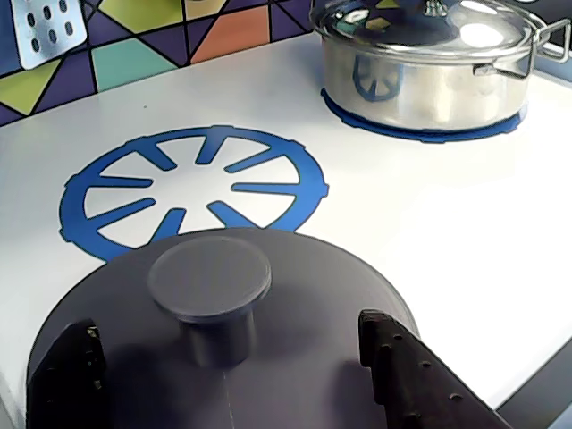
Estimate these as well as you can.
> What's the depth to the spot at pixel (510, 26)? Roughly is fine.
Roughly 25cm.
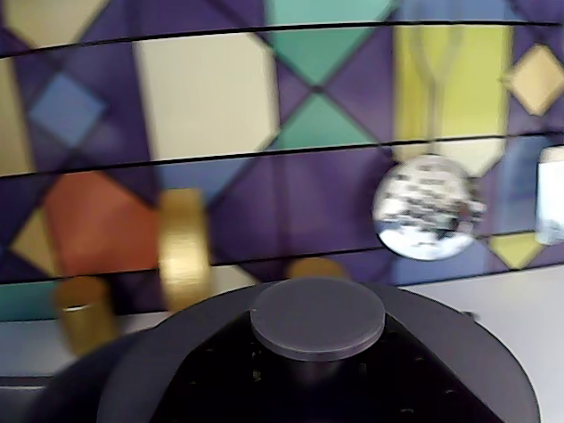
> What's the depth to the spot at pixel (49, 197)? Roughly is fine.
Roughly 30cm.
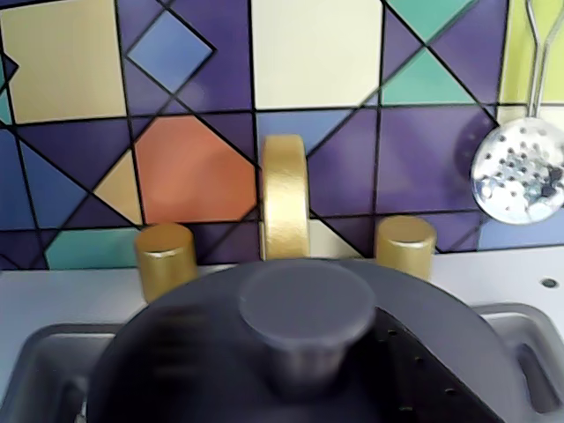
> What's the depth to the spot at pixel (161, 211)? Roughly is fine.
Roughly 31cm.
